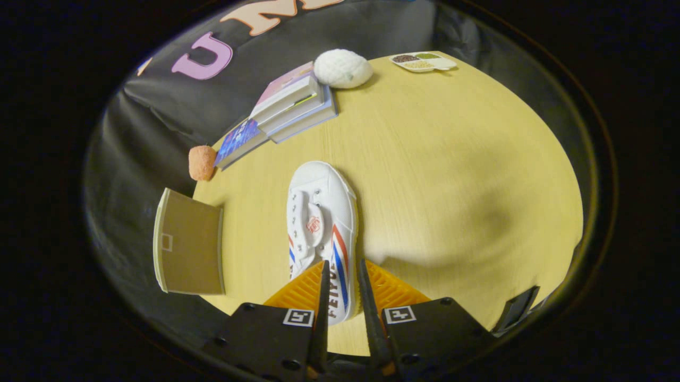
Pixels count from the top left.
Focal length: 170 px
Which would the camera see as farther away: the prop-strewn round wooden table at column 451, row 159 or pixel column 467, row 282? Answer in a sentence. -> That would be the prop-strewn round wooden table at column 451, row 159.
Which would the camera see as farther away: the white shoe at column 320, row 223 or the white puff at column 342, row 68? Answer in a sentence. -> That would be the white puff.
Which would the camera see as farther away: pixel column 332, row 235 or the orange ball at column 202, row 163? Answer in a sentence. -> That would be the orange ball at column 202, row 163.
